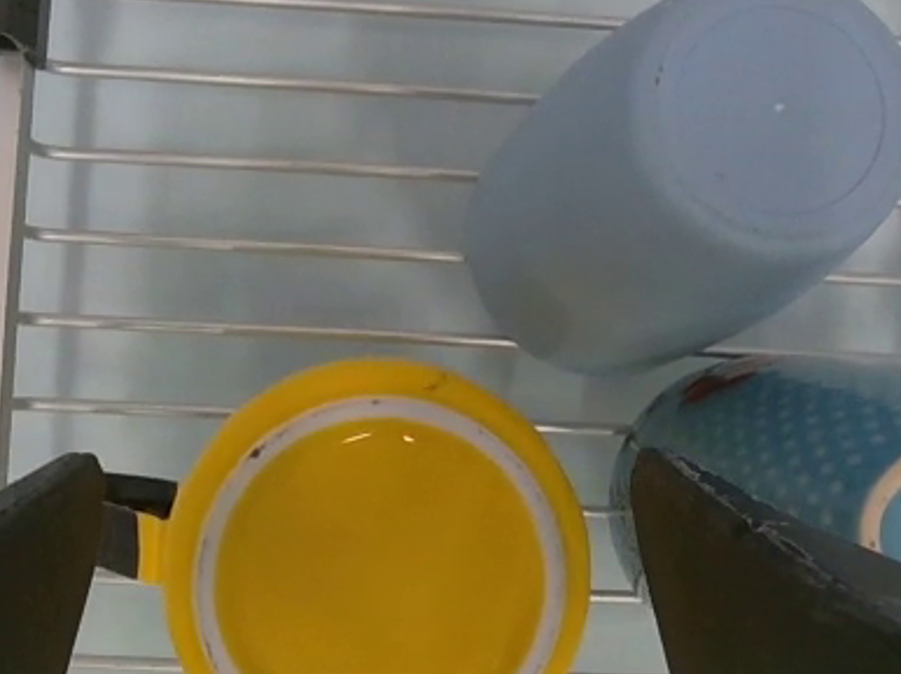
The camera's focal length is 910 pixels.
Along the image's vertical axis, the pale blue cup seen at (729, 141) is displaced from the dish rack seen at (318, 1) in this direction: down.
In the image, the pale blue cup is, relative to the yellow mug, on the right.
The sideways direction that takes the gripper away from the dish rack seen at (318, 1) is right.
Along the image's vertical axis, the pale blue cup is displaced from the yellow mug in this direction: up.
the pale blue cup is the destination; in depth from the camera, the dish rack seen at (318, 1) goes closer
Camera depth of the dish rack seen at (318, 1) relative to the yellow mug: farther.
